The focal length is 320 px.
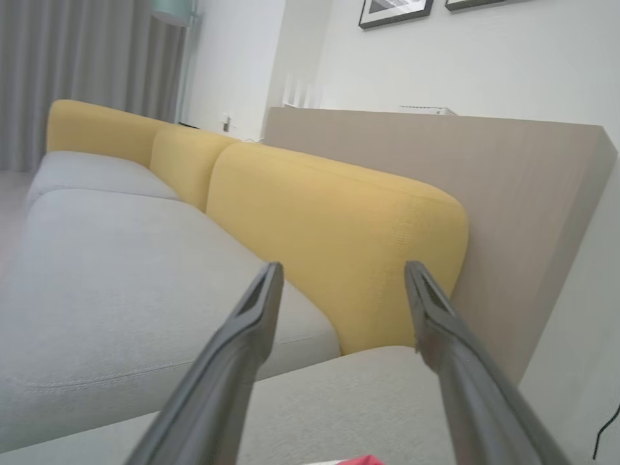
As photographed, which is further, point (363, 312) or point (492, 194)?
point (492, 194)

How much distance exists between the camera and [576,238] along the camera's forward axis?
29.62 inches

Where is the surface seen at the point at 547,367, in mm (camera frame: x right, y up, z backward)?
(708, -404, -845)

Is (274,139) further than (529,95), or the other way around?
(274,139)

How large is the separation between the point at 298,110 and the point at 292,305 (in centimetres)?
111.9

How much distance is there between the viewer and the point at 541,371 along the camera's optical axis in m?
0.86

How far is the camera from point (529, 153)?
2.357ft

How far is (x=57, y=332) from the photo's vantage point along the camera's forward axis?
45.8cm

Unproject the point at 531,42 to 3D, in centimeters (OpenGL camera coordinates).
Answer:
(71.5, 61.7, -95.8)

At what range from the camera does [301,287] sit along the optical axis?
85.6 cm

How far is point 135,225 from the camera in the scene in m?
0.92

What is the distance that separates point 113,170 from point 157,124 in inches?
33.19

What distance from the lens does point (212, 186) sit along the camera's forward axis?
1483mm

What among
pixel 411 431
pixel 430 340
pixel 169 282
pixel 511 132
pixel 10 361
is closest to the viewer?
pixel 430 340

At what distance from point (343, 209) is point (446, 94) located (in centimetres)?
78.1

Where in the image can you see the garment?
[360, 460]

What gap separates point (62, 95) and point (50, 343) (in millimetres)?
3122

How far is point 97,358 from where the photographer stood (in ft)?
1.43
